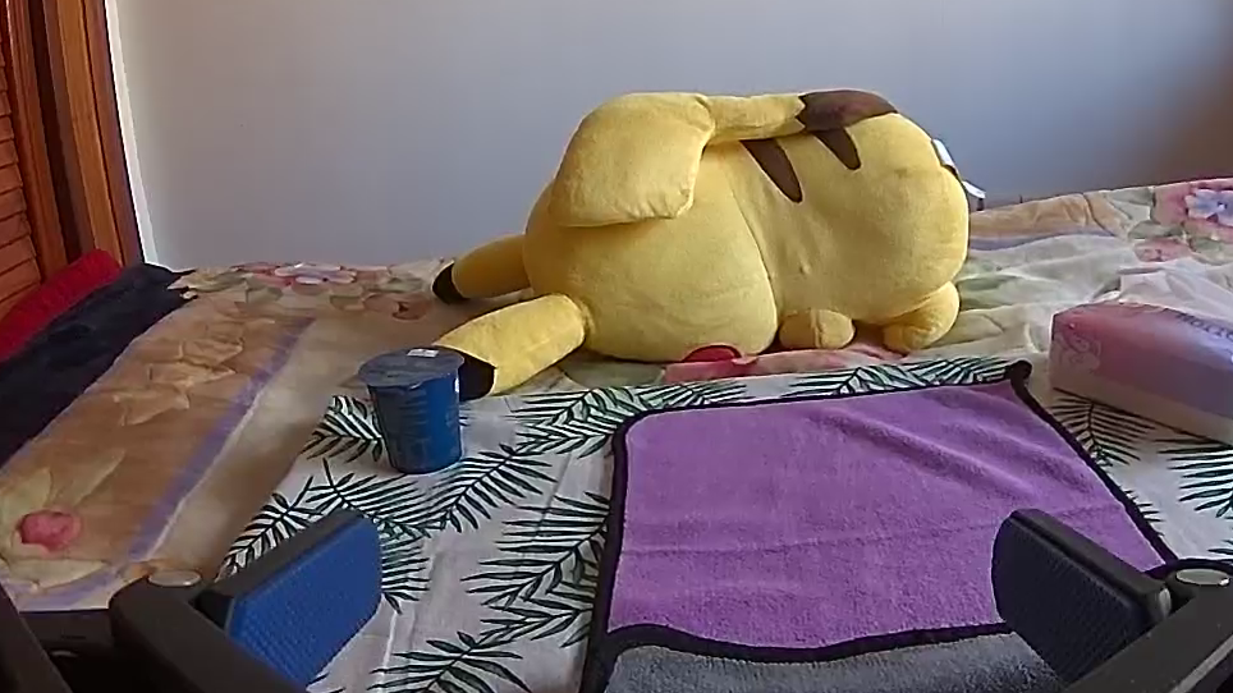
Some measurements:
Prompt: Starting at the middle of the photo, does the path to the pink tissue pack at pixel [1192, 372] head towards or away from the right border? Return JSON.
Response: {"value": "towards"}

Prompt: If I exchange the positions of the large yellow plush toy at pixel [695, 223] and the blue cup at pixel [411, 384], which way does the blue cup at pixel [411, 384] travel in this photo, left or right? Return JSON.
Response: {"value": "right"}

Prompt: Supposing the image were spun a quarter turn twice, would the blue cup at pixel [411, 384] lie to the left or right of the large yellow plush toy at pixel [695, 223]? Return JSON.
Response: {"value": "right"}

